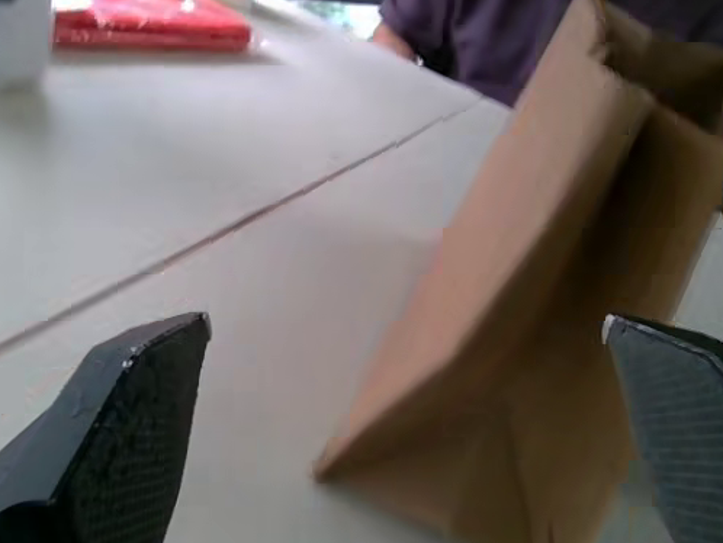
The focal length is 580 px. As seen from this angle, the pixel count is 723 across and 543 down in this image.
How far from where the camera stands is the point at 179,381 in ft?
0.278

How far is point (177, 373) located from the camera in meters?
0.084

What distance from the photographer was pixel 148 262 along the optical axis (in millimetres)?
254

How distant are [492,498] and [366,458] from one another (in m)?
0.045

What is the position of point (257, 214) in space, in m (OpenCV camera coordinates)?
(-0.058, -0.031, 0.317)

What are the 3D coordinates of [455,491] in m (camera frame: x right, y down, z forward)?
(0.032, 0.076, 0.193)

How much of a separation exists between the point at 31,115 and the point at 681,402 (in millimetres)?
354

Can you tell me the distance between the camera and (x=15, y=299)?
0.215 meters

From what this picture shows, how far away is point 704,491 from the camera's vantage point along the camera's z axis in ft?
0.240

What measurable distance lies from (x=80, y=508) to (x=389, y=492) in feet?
0.505

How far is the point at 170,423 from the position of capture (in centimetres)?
8.0

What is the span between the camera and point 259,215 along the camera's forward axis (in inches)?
12.48

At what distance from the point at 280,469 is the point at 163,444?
12.4cm

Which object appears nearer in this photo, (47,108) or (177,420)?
(177,420)

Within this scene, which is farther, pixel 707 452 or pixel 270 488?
pixel 270 488

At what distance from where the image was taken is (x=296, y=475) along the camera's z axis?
194mm

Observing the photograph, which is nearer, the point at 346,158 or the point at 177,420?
the point at 177,420

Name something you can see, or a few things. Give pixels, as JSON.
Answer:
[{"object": "bag", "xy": [569, 314]}]
